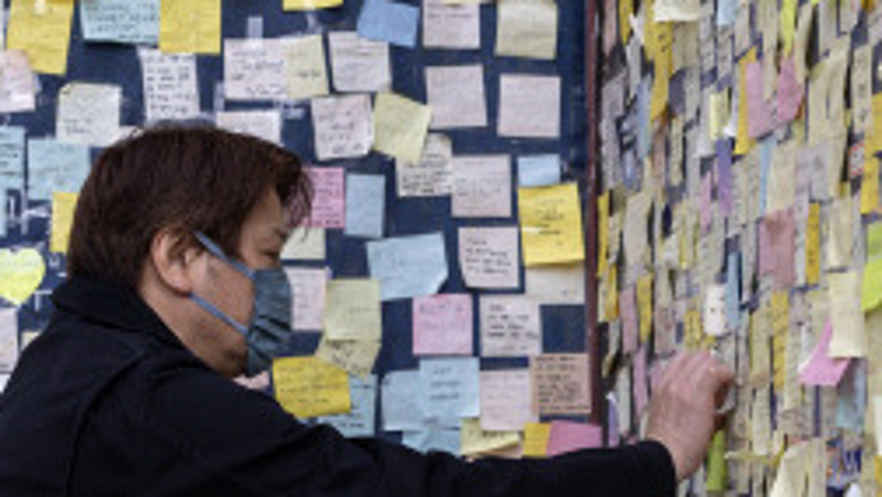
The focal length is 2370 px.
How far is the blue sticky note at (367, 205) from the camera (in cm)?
368.2
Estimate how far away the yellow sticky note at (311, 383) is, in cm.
366.0
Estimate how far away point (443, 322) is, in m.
3.674
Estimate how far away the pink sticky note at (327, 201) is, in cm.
367.0
